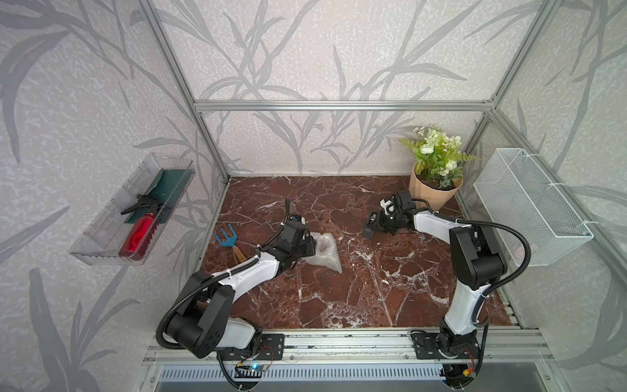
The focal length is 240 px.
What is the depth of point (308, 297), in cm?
85.3
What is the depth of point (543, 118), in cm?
76.9
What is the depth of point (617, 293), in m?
0.573
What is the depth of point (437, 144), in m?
0.888
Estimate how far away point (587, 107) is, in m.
0.636
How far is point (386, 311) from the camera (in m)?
0.822
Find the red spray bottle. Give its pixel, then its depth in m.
(136, 242), 0.573 m
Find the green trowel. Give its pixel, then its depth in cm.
(165, 194), 72.7 cm
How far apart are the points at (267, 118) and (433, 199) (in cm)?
76.9
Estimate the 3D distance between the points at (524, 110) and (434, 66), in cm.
34.7
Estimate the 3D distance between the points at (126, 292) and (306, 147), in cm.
82.8
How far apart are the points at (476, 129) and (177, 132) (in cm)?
121.8
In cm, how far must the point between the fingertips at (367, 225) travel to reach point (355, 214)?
11.0
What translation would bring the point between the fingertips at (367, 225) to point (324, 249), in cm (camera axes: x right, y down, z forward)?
-17.5, 7.9, -8.4
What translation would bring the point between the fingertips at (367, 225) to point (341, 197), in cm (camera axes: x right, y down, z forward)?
-9.7, -11.3, 16.0
